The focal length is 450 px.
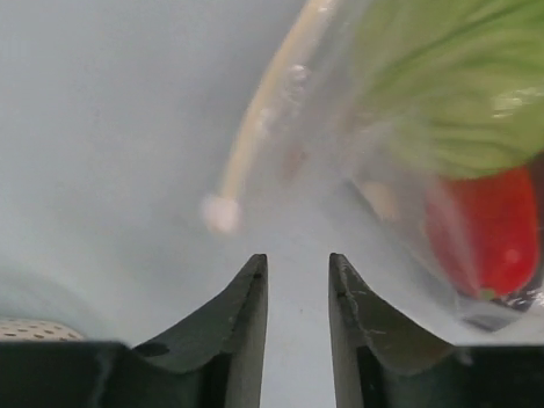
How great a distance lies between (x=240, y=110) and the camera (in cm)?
28.5

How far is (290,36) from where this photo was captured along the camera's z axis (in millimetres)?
277

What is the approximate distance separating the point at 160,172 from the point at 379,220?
0.471 ft

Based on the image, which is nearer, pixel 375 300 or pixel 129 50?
pixel 375 300

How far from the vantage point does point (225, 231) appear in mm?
291

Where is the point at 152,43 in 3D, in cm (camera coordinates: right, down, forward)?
(-7.5, -10.2, 29.0)

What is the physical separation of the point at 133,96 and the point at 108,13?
0.055 meters

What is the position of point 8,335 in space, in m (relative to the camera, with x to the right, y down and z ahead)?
(-0.152, 0.076, 0.266)

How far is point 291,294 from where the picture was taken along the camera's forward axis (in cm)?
28.8

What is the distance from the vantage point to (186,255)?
0.971 feet

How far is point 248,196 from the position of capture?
28.8cm

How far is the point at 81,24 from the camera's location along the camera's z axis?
0.295 metres

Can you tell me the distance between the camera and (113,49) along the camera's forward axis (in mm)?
293

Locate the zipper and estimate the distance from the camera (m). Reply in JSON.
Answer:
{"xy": [277, 81], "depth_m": 0.280}

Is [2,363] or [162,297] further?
[162,297]

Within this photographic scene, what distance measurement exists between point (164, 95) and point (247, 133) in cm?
5.9

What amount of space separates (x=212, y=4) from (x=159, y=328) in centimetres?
21.2

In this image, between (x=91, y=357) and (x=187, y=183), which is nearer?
(x=91, y=357)
